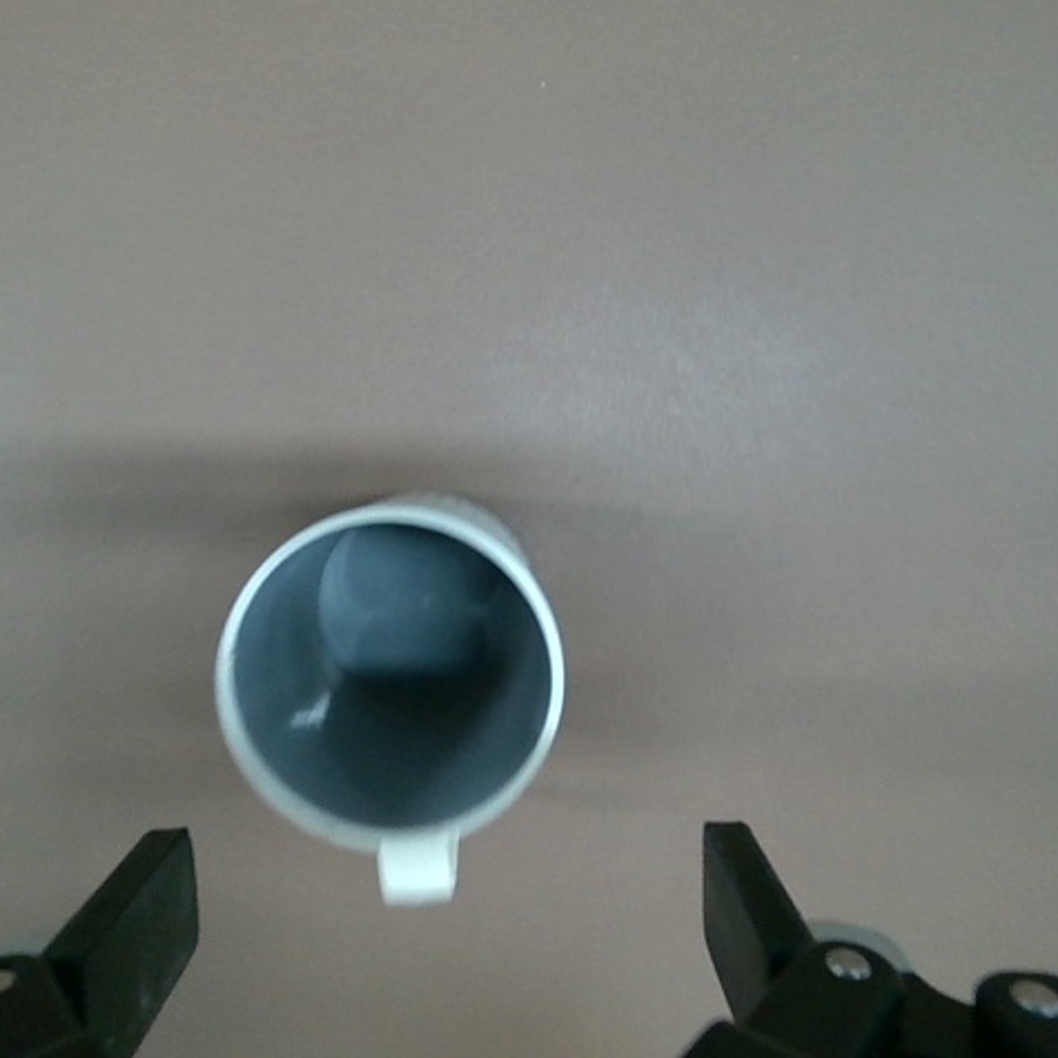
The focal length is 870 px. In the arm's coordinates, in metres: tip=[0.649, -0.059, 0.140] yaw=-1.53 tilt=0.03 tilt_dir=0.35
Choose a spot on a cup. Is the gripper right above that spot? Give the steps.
Cup: pixel (388, 669)
Going straight down, the gripper lands at: (475, 666)
Gap right in the picture ≈ -0.029 m
Gap up in the picture ≈ -0.001 m
Picture right, in the arm's axes = (cos(yaw), sin(yaw)) = (cos(-1.53), sin(-1.53)) = (0.041, -0.999)
Picture up, in the arm's axes = (-sin(yaw), cos(yaw)) = (0.999, 0.041)
Move = gap right * picture right + gap up * picture up = -0.029 * (0.041, -0.999) + (-0.001) * (0.999, 0.041) = (-0.002, 0.029) m
Goal = tip + move = (0.649, -0.059) + (-0.002, 0.029) = (0.647, -0.030) m
Distance to move = sqrt((-0.002)^2 + 0.029^2) = 0.029 m
Lined up (within 0.02 m)? 0.029 >= 0.02, so no
